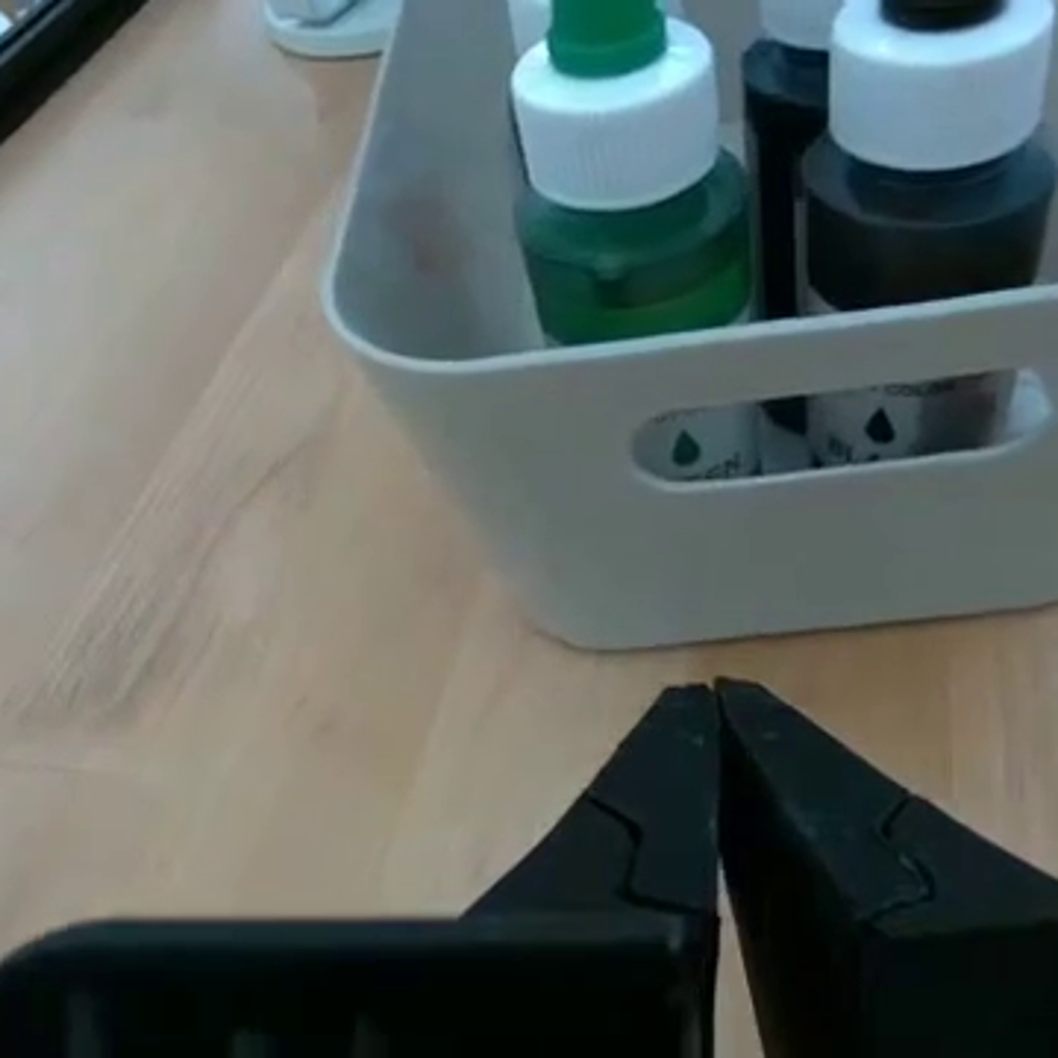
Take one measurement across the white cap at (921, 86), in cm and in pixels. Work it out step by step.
Actual size ≈ 2.9 cm
Edge pixels: (830, 86), (1044, 86)
Size in pixels = 1044 − 830 = 214 px
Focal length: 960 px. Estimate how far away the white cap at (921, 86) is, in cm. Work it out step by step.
Depth = focal length × actual size / size in pixels = 960 × 2.9 / 214 = 13.0 cm
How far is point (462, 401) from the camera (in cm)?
12.8
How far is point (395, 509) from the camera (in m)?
0.22
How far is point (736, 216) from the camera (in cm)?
14.4
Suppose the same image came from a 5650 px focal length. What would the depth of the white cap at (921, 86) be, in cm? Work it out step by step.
Depth = focal length × actual size / size in pixels = 5650 × 2.9 / 214 = 76.6 cm
